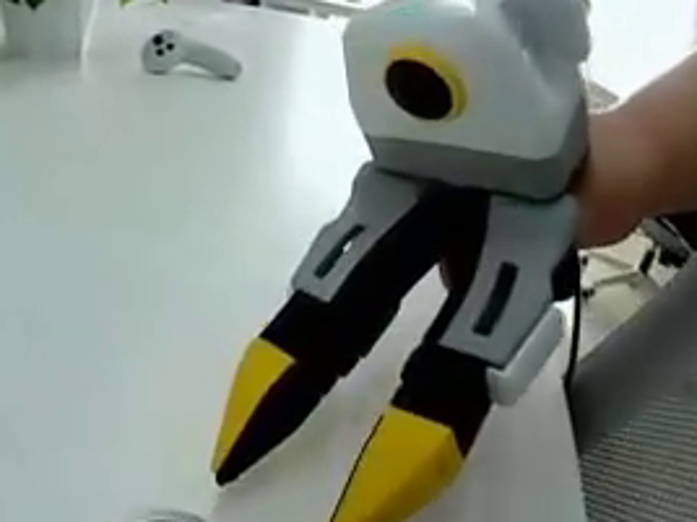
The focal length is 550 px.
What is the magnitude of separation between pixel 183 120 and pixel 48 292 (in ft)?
0.995

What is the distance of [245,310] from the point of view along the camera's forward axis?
268 millimetres

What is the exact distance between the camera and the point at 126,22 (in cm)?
103.5

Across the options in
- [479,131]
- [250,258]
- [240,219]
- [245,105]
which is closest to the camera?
[479,131]

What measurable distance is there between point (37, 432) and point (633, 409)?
0.285 metres

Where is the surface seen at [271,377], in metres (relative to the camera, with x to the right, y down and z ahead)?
(-0.025, 0.038, 0.175)

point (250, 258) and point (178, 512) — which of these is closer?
point (178, 512)

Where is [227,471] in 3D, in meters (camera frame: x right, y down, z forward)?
(-0.038, 0.069, 0.167)

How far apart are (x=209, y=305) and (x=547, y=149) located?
176mm

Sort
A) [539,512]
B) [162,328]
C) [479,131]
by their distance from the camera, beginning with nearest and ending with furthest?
[479,131]
[539,512]
[162,328]

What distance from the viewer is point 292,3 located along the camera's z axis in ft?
10.309

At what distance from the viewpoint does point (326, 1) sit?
10.362 feet

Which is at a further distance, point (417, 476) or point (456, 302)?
point (456, 302)

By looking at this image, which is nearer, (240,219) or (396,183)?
(396,183)

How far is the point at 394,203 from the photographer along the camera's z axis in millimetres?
204

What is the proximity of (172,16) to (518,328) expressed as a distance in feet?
4.103

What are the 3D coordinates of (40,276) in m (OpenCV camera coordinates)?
(-0.155, 0.005, 0.247)

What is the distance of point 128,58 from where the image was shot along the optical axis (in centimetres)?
71.1

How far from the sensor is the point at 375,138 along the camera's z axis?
0.195 metres

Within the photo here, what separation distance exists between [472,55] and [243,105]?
0.478 meters

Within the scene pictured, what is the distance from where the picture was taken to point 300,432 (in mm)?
210

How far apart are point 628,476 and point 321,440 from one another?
0.530ft

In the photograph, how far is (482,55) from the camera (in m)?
0.148
